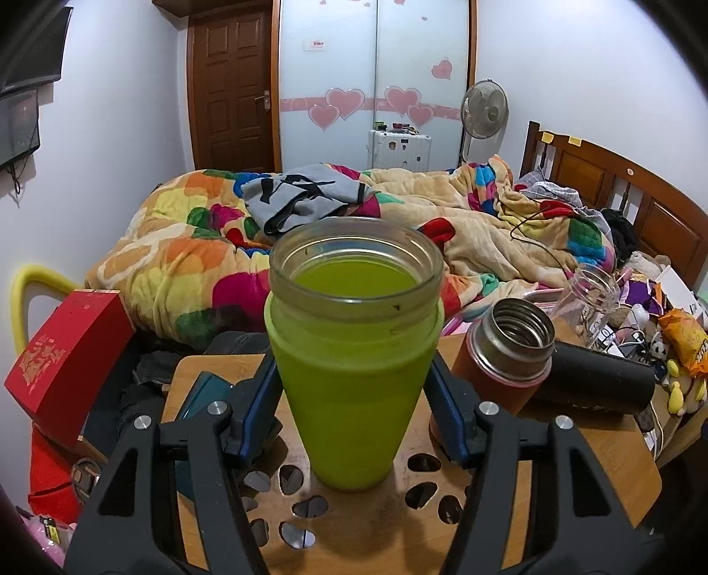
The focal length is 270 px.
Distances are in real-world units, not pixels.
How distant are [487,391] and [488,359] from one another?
19 mm

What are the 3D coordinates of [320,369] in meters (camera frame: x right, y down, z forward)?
(-0.009, 0.022, 0.071)

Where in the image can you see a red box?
(67, 367)

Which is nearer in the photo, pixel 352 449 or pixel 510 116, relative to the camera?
pixel 352 449

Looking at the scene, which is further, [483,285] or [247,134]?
[247,134]

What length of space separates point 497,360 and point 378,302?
4.00 inches

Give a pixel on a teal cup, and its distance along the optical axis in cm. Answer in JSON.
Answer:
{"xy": [204, 394], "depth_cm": 15.1}

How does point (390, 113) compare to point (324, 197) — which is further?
point (390, 113)

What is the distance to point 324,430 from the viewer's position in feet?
0.317

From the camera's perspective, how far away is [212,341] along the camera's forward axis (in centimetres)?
40.1

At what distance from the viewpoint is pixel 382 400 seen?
0.081m

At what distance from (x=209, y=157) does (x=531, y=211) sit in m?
2.677

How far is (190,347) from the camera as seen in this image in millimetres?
405

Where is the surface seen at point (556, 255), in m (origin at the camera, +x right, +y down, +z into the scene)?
(0.569, -0.084, 0.609)

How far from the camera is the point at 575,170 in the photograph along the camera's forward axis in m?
0.961

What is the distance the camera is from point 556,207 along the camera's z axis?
0.614m

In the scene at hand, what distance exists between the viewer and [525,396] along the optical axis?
12.6cm

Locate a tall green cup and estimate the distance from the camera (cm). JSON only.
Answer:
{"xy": [352, 389], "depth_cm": 7.5}

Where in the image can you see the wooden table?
[519, 508]

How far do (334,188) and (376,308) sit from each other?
0.694m

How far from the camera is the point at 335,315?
0.210ft
